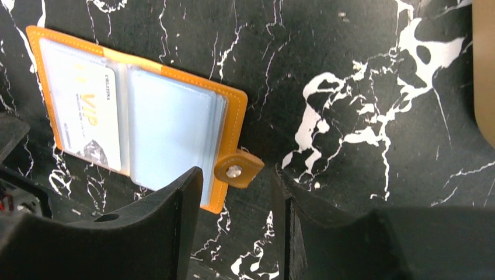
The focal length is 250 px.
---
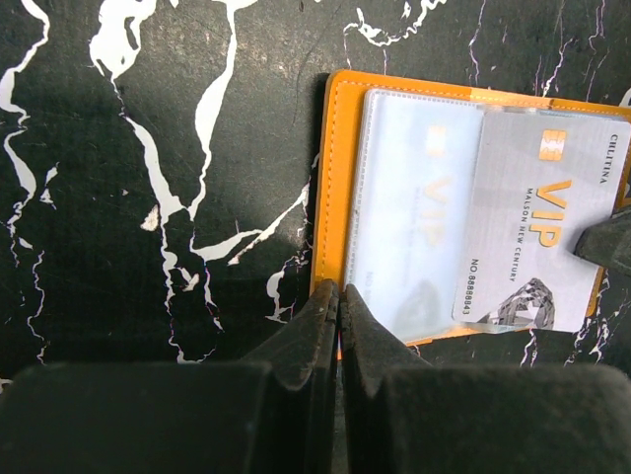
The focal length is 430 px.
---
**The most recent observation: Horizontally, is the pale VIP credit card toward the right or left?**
right

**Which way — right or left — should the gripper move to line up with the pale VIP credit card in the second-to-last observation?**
left

